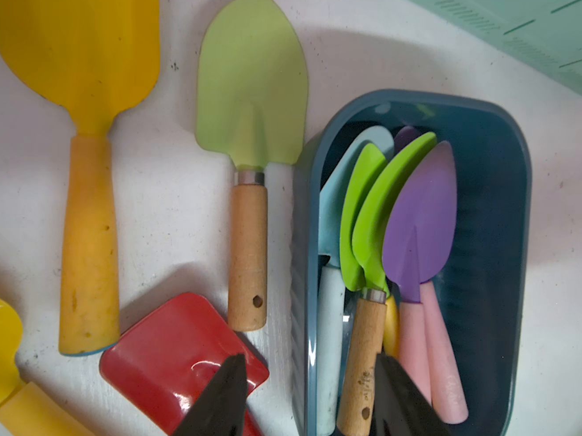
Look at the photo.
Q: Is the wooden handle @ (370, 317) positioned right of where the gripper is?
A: yes
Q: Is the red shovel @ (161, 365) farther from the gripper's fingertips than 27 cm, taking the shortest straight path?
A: no
